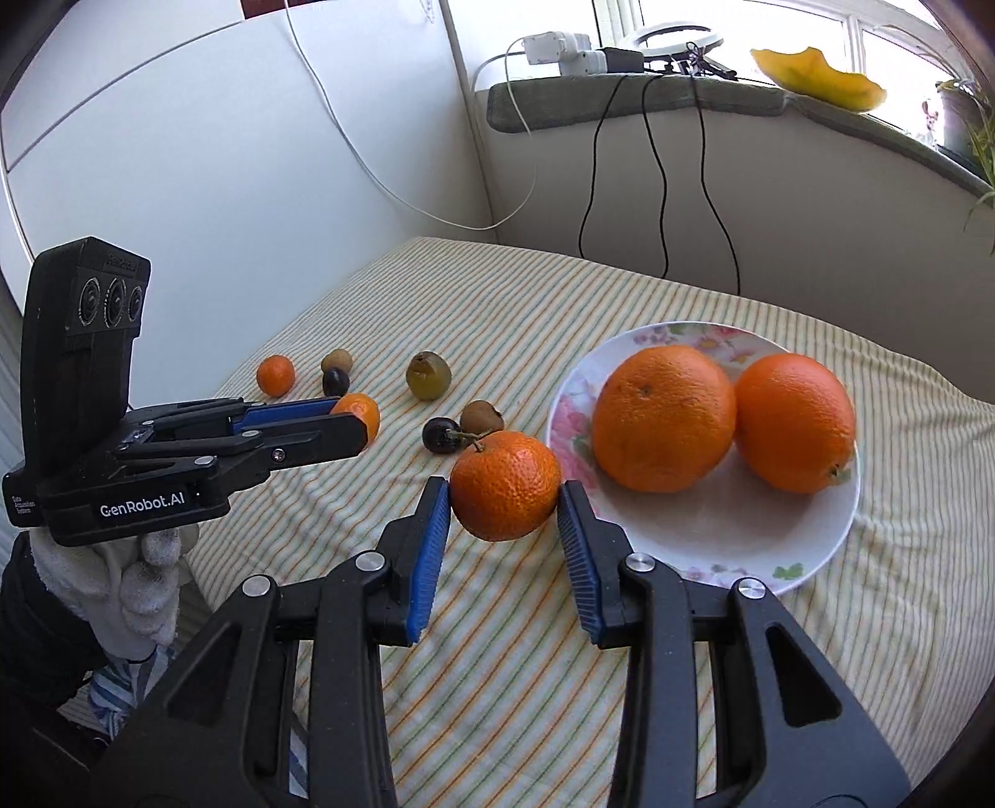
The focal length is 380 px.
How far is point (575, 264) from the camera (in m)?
0.365
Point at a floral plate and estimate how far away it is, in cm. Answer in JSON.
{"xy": [727, 528], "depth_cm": 15.6}
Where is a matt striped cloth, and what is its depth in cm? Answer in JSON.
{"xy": [502, 708], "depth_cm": 12.6}
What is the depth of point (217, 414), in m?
0.148
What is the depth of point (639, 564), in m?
0.076
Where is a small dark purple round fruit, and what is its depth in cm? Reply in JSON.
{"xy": [440, 436], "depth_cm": 22.8}
